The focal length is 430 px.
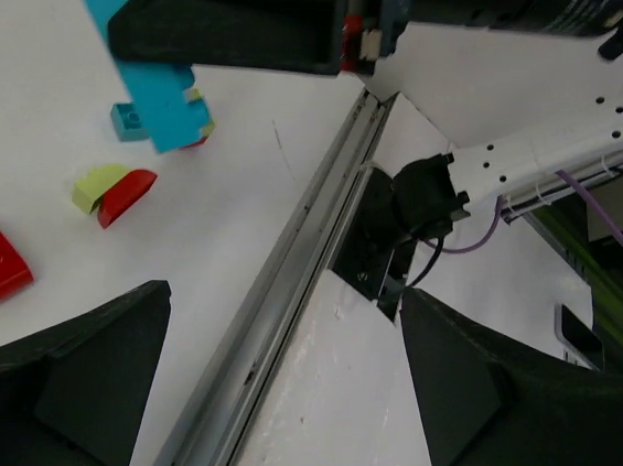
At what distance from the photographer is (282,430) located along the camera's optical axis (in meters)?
0.414

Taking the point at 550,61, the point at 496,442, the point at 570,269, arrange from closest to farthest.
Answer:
the point at 496,442 → the point at 550,61 → the point at 570,269

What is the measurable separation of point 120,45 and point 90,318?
0.314 ft

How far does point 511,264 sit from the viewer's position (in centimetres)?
77.9

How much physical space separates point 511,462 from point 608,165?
2.284 ft

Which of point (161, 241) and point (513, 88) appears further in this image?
point (513, 88)

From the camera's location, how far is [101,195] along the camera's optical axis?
369 millimetres

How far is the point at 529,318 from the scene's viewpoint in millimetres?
751

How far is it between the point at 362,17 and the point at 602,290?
355.4cm

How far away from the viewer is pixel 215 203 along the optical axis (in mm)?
470

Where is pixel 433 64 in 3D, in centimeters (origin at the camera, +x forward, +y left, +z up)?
(70.5, -19.6, 27.0)

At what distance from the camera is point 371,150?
67.2 cm

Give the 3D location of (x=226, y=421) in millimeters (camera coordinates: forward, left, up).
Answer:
(400, 80, -178)

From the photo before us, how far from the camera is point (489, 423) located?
80 millimetres

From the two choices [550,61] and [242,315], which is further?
[550,61]

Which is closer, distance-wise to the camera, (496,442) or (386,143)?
(496,442)

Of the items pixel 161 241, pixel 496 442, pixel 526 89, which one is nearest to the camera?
pixel 496 442

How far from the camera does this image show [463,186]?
1.503 ft

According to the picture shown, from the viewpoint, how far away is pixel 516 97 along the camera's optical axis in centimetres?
69.4

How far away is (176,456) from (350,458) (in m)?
0.185

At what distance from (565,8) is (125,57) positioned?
0.552 ft

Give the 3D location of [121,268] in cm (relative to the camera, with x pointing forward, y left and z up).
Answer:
(38.7, 17.2, -3.2)

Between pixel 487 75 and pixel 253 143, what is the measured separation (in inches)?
15.87
